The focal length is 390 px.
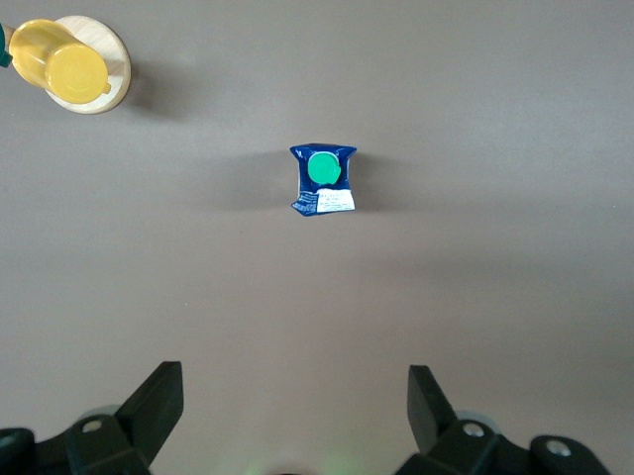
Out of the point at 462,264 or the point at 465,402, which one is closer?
the point at 462,264

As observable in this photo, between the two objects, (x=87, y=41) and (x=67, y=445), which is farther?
(x=87, y=41)

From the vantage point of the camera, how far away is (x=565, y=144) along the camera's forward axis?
1.887 feet

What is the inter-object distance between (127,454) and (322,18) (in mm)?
585

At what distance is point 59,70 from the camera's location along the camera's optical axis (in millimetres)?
408

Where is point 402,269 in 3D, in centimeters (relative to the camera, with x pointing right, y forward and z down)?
(13.3, 61.8, 4.5)

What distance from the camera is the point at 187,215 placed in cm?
60.1

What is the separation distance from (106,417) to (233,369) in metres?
0.579

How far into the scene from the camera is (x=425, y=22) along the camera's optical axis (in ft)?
1.775

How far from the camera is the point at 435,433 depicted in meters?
0.117

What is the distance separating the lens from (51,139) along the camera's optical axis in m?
0.577

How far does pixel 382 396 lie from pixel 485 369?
0.598 feet

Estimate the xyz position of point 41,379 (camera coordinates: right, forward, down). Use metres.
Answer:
(-0.484, 0.660, 0.239)

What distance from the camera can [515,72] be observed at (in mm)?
554

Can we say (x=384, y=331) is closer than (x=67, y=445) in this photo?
No

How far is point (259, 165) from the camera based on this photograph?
585mm

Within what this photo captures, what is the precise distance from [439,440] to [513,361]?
0.639m
